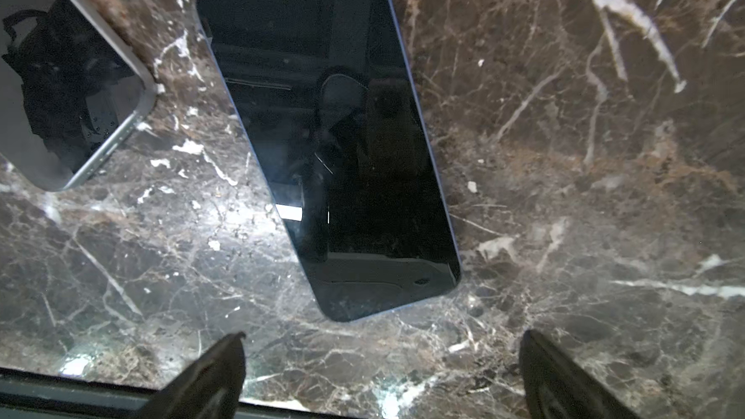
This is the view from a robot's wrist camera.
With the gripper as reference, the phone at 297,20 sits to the left.
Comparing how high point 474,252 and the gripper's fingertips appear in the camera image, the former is higher.
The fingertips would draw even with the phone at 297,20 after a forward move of 6.4 cm.
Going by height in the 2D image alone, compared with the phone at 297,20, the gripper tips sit lower.
